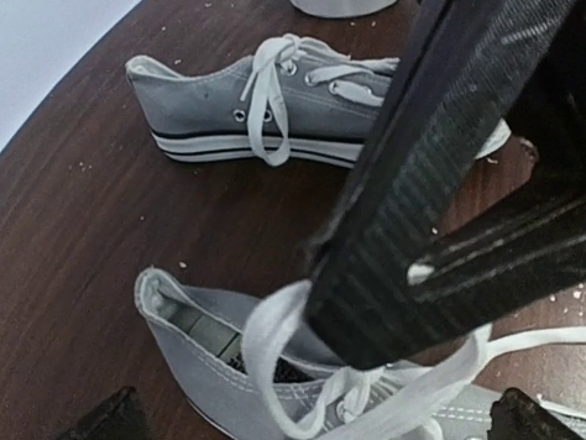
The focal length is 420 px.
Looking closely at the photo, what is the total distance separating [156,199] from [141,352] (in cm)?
10.9

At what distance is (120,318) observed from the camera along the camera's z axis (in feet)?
0.780

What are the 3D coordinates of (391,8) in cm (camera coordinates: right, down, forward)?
(9.5, -20.8, 36.3)

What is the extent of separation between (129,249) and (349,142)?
0.522 feet

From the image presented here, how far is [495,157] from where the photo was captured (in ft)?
0.809

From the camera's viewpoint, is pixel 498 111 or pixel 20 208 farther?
pixel 20 208

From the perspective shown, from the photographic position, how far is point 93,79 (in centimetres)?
39.7

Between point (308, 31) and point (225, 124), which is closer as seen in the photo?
point (225, 124)

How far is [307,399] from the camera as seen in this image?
137 millimetres

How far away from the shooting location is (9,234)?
299 millimetres

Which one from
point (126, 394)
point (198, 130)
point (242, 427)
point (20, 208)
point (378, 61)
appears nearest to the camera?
point (126, 394)

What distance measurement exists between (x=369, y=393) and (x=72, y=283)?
22.2cm

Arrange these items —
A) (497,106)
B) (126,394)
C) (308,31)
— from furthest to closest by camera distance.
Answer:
(308,31)
(126,394)
(497,106)

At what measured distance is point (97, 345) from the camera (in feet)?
0.756

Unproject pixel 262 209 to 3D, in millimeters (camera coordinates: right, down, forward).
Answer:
(-19, -7, 261)

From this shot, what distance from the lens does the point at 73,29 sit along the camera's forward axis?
1.406ft

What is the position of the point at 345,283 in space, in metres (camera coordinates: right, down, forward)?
(0.007, 0.009, 0.056)

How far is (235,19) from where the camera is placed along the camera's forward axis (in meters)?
0.402

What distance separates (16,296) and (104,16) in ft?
1.243

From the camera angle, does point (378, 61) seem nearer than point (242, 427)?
No

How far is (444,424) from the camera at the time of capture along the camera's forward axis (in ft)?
0.436

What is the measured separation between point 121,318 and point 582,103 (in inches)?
9.89

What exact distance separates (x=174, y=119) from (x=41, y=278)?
0.503ft
